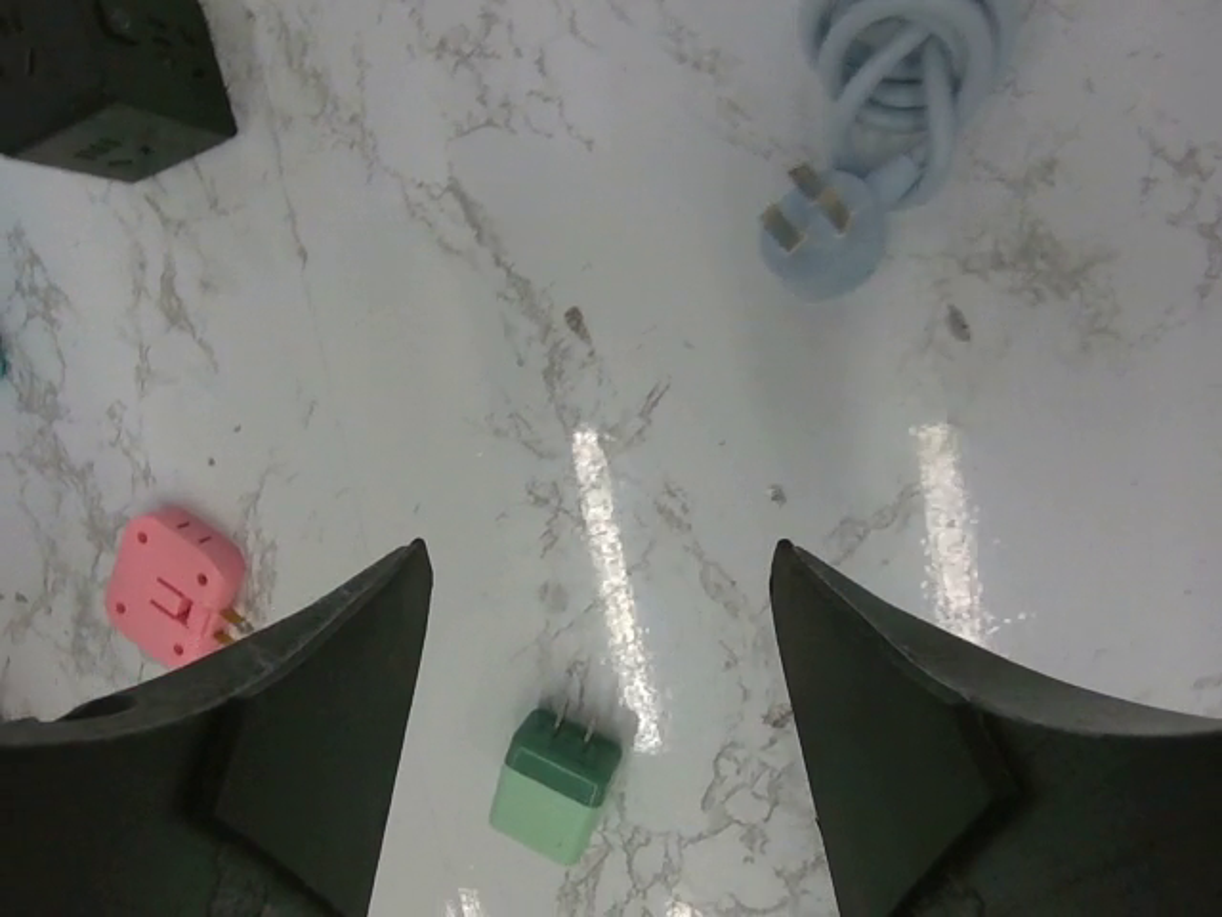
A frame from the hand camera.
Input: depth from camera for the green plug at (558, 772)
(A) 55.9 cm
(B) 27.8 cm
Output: B
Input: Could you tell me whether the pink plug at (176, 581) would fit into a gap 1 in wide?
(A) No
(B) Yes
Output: A
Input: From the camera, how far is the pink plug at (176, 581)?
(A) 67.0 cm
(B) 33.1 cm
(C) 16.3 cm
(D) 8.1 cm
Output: B
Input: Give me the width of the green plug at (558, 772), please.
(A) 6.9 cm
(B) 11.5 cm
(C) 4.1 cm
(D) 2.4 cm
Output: C
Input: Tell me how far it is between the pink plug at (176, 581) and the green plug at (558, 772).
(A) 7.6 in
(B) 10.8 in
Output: A
